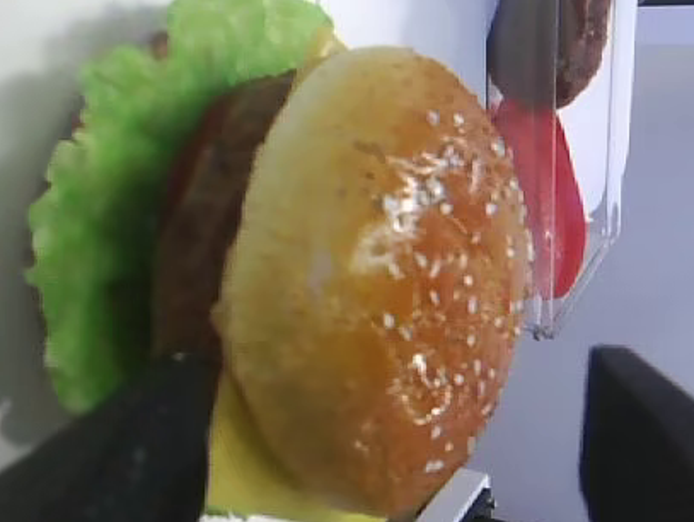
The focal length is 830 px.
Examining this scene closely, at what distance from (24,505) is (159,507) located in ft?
0.083

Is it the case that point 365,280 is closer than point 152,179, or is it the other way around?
point 365,280

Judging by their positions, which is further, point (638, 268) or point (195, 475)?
point (638, 268)

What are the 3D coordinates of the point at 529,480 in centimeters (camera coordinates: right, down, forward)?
(44.7, 53.7, 204.1)

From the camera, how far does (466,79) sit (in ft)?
0.995

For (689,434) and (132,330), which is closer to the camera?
(689,434)

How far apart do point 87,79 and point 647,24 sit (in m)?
1.132

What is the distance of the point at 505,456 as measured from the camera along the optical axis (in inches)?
80.96

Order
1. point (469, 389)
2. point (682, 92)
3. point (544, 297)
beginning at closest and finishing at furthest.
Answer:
point (469, 389) → point (544, 297) → point (682, 92)

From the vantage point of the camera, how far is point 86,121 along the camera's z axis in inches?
5.78

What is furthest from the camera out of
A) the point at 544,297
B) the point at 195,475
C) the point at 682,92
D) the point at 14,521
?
the point at 682,92

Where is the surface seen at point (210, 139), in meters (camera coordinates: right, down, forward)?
(-0.026, -0.023, 0.159)

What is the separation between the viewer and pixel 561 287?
0.337 m

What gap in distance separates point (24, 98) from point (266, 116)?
0.042m

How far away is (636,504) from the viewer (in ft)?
0.327

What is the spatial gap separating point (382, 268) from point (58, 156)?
0.060 metres

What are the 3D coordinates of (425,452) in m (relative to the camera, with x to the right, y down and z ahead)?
(0.012, 0.030, 0.129)

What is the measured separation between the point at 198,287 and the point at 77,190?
27 mm

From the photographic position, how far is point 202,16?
0.545 feet

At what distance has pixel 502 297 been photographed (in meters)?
0.146

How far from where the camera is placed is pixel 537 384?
1.974 meters

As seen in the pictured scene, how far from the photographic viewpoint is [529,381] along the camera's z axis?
1982mm
